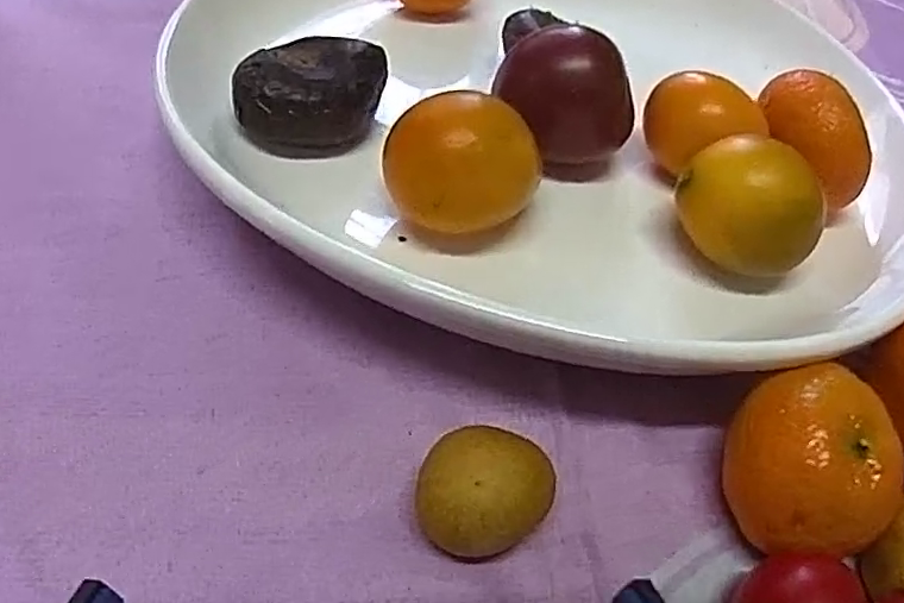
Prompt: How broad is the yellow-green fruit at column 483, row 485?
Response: About 0.025m.

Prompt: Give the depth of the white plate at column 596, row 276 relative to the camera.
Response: About 0.180m.

